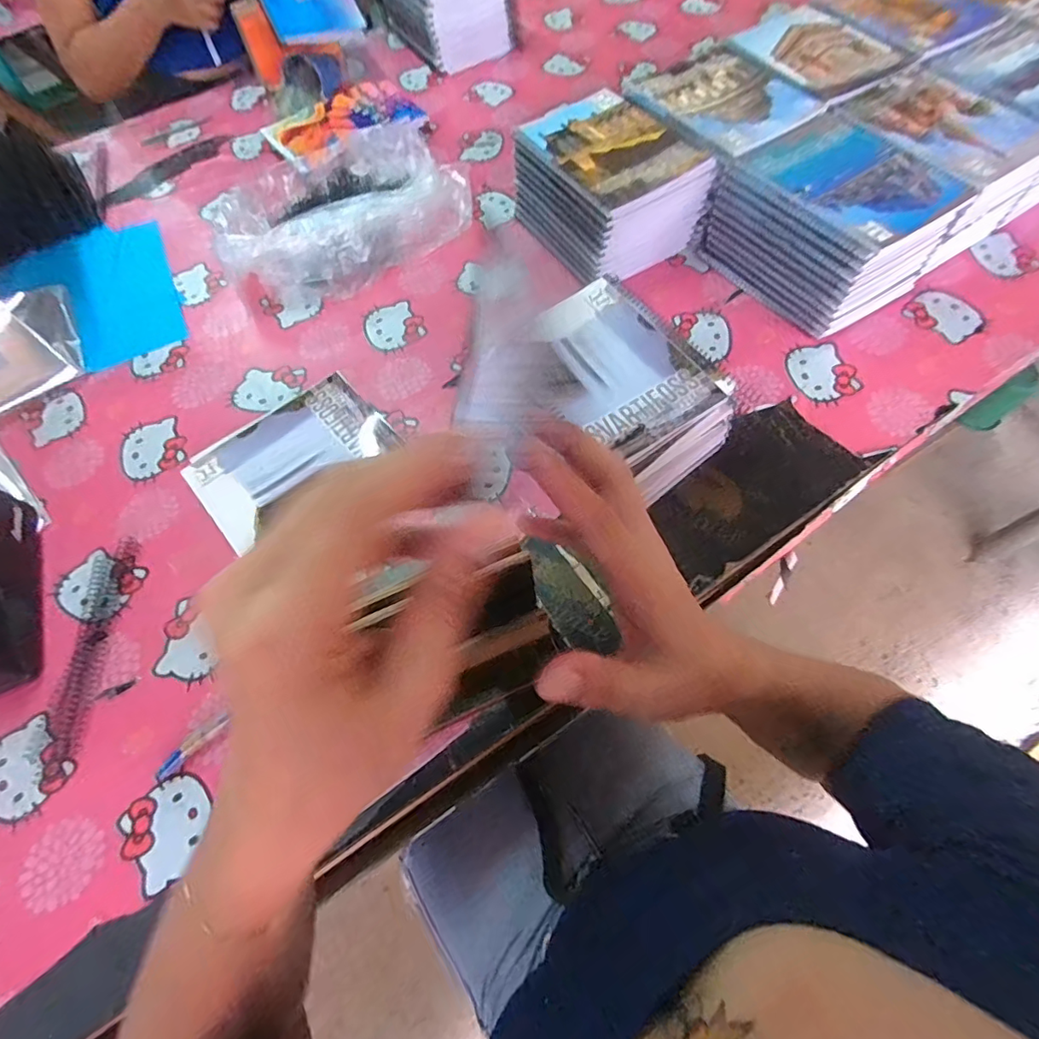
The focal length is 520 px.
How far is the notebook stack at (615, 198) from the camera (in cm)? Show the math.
Edges: (514, 170), (716, 170)
Real size ≈ 25.4 cm
Size in pixels = 716 − 514 = 202 px
Depth = focal length × real size / size in pixels = 520 × 25.4 / 202 = 65.4 cm
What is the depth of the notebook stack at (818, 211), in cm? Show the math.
Edges: (719, 164), (903, 295)
Real size ≈ 25.9 cm
Size in pixels = √((903 − 719)² + (295 − 164)²) = 226 px
Depth = focal length × real size / size in pixels = 520 × 25.9 / 226 = 59.6 cm
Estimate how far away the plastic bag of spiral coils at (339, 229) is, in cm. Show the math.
Edges: (230, 280), (455, 167)
Real size ≈ 34.4 cm
Size in pixels = √((455 − 230)² + (280 − 167)²) = 252 px
Depth = focal length × real size / size in pixels = 520 × 34.4 / 252 = 71.0 cm
